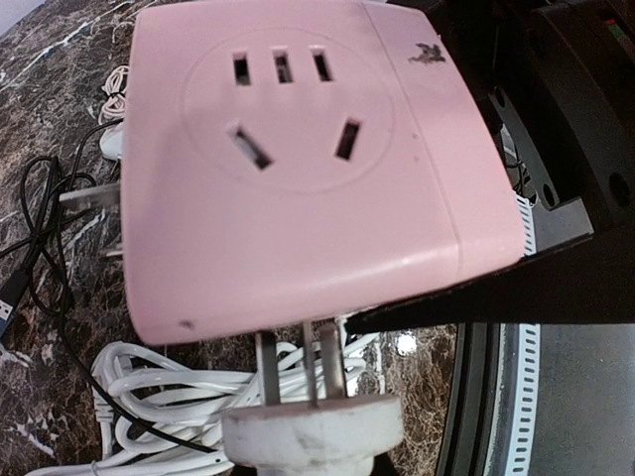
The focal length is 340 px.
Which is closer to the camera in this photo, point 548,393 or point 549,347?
point 548,393

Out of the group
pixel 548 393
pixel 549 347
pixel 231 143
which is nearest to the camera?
pixel 231 143

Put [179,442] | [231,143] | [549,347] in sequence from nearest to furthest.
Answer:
[231,143] → [179,442] → [549,347]

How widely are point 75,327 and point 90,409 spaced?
62 mm

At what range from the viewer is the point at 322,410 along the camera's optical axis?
0.150 ft

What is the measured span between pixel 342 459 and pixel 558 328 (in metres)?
0.423

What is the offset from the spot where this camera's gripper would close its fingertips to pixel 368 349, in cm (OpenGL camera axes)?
(4.6, -3.6, -17.4)

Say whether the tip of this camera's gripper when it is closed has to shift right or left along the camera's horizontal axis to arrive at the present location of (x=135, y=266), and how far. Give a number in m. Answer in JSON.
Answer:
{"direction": "left", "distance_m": 0.022}

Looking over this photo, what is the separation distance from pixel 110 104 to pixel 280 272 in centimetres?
32.6

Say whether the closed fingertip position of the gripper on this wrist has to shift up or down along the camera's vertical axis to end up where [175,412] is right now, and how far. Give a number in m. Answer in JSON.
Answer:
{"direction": "down", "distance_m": 0.041}

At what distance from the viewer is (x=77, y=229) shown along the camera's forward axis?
9.47 inches

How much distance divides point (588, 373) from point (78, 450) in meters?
0.553

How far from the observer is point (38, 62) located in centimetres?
29.7

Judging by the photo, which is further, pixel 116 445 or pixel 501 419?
pixel 501 419

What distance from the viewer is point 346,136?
4.6cm

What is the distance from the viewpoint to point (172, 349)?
8.90 inches

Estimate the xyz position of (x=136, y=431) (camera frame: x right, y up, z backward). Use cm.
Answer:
(-11.1, -12.4, -17.6)

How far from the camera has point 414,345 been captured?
0.912 ft

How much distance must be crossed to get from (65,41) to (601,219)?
1.798ft

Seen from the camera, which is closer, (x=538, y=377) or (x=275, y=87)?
(x=275, y=87)

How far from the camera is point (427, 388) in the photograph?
26.4 cm

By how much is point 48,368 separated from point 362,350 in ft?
0.821

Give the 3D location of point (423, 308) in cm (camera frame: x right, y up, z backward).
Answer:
(2.5, -1.5, -7.2)

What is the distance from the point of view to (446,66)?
0.174 ft

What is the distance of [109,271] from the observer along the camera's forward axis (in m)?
0.236

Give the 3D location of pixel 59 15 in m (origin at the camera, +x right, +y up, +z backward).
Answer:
(-0.382, 0.343, -0.342)

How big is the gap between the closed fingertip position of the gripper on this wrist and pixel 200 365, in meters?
0.162
